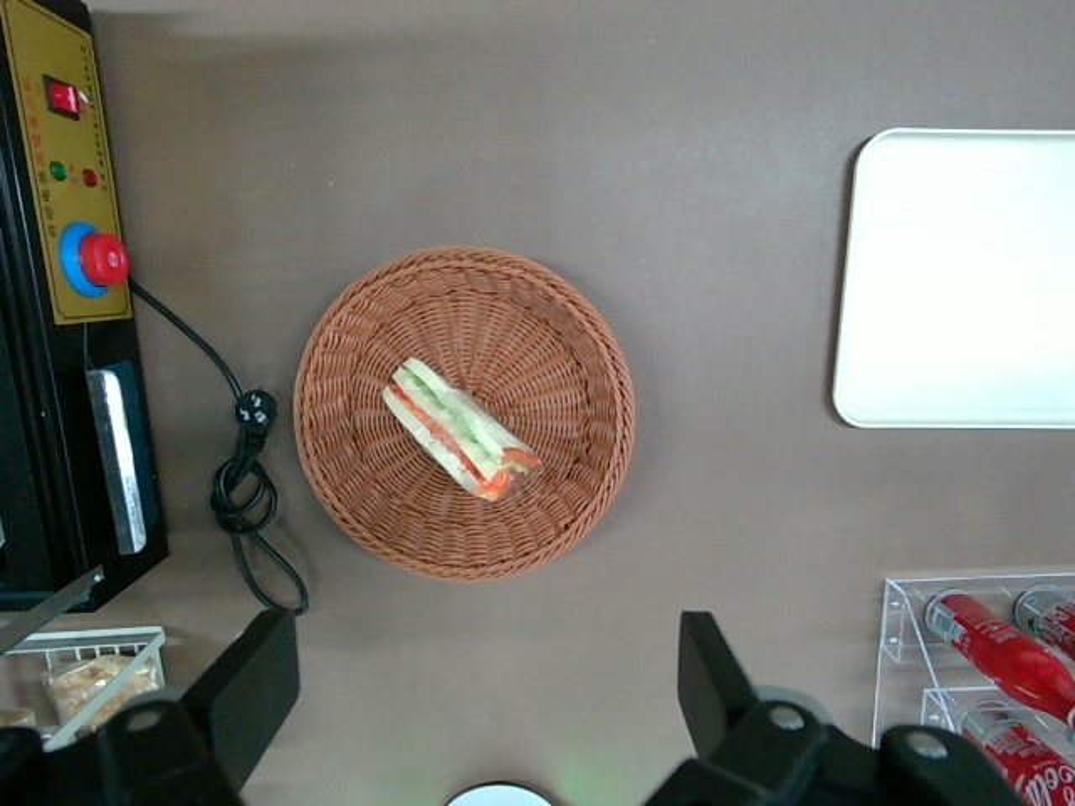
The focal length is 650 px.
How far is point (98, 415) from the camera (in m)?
0.511
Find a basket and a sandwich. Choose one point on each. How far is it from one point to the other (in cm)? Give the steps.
Basket: at (561, 321), depth ~ 56.9 cm
Sandwich: at (459, 429), depth ~ 52.0 cm
Offset in the image plane ~ 12.4 cm
Depth offset = 56.9 - 52.0 = 4.9 cm
Straight-line distance = sqrt(offset in the image plane**2 + depth offset**2) = sqrt(12.4**2 + 4.9**2) = 13.3 cm
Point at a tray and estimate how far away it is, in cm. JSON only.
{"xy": [975, 286], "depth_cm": 59.3}
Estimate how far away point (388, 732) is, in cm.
68.2
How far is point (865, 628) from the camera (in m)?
0.664
